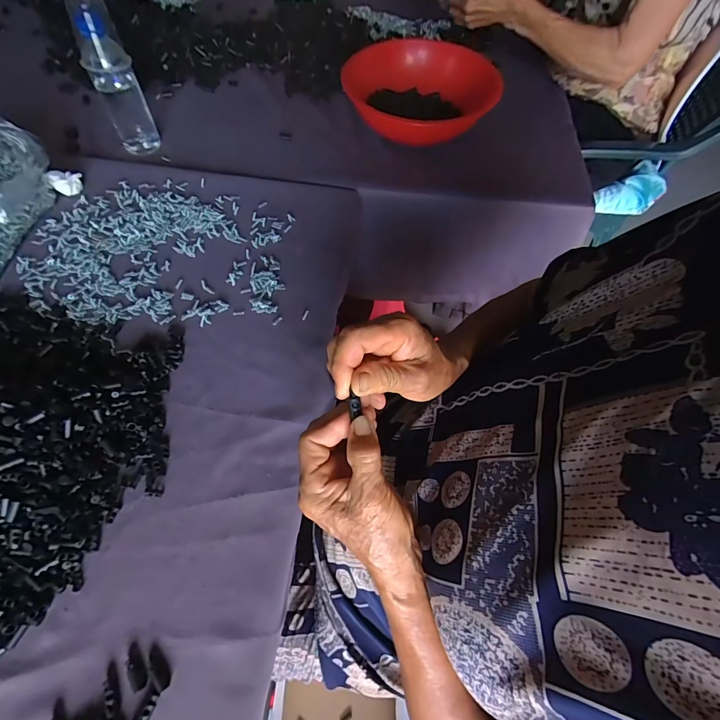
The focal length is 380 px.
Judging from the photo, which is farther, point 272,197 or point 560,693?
point 272,197

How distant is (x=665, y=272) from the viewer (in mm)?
235

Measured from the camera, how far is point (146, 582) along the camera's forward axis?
326 mm

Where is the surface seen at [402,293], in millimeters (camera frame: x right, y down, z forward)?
(88, -140, 797)

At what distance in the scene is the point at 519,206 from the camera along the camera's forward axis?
598 mm

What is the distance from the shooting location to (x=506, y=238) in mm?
647

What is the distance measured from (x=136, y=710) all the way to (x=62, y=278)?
1.519ft

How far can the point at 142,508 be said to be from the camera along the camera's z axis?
351mm

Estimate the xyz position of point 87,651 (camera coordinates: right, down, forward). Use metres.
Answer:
(-0.224, 0.238, 0.301)

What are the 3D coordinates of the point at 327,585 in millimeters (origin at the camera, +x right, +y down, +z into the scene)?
(-34, 230, 381)

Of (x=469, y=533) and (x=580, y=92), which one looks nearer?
(x=469, y=533)

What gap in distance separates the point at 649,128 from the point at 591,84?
0.14 m

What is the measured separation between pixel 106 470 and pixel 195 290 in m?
0.23

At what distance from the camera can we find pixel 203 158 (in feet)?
2.01

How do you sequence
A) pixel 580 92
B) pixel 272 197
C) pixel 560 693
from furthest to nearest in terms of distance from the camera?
pixel 580 92, pixel 272 197, pixel 560 693

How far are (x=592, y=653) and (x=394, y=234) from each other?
59.5 centimetres

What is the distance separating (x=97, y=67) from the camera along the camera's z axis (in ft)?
1.66

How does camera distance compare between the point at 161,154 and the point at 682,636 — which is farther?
the point at 161,154

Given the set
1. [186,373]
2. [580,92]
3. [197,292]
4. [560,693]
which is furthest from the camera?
[580,92]

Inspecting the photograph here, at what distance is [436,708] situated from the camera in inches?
10.08

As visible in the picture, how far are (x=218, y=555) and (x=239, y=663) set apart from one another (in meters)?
0.08

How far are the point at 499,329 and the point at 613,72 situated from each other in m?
0.61

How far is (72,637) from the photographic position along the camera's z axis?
304mm
